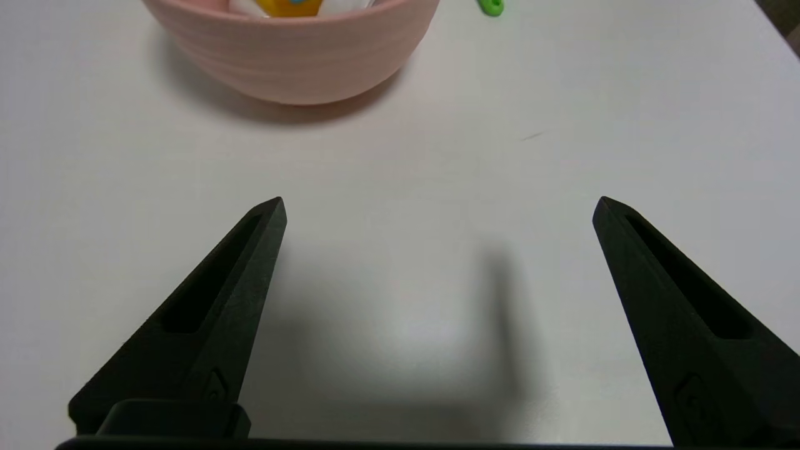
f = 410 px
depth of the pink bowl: 16.6 centimetres
